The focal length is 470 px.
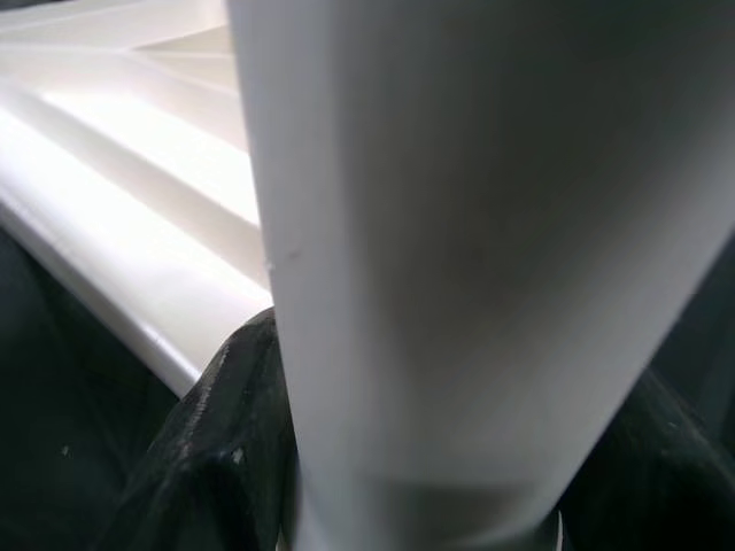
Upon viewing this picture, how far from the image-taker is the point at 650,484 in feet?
0.184

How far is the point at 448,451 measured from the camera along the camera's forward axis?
5.4cm

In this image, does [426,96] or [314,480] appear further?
[314,480]

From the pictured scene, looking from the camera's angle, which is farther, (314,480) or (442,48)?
(314,480)

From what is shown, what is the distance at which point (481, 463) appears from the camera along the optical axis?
5.5 centimetres

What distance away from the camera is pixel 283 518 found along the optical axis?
2.72 inches

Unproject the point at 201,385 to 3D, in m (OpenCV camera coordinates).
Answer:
(-0.023, 0.016, 0.064)

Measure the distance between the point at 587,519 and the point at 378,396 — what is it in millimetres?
34

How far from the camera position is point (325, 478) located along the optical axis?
62 millimetres

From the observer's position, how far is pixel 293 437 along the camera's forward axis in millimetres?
68

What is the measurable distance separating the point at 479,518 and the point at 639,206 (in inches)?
1.65

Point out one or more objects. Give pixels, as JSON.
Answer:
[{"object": "leg", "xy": [461, 230]}]

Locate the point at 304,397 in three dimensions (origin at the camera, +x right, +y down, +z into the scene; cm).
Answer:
(-0.8, 1.6, 5.9)

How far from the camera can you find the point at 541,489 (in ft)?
0.195

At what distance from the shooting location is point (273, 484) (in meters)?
0.063

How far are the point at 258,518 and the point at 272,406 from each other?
1.4 cm

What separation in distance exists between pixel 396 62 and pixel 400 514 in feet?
0.173
